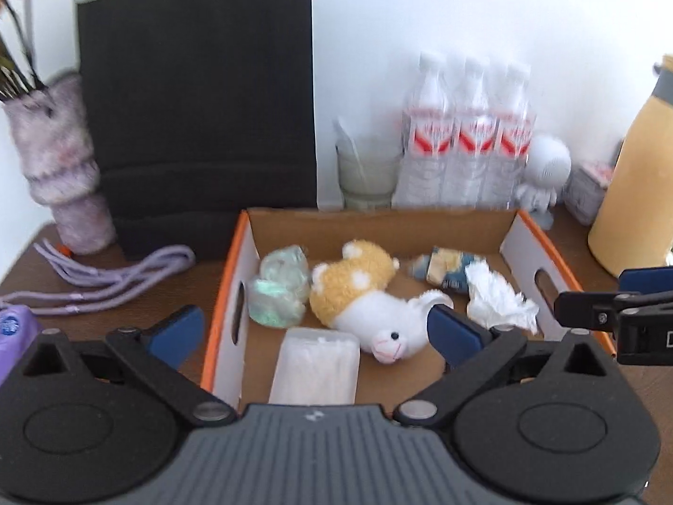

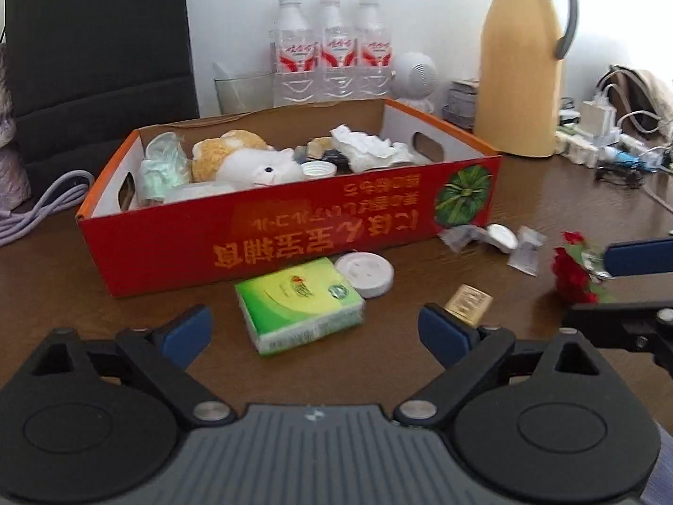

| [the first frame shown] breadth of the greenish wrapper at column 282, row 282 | 5.7 centimetres |
